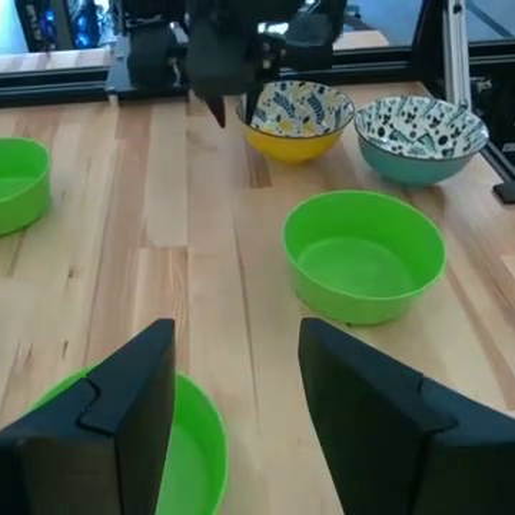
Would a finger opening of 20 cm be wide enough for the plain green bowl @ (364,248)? yes
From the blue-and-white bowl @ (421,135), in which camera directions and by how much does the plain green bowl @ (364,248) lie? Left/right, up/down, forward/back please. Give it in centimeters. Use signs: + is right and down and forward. -9.1, +12.2, -8.3
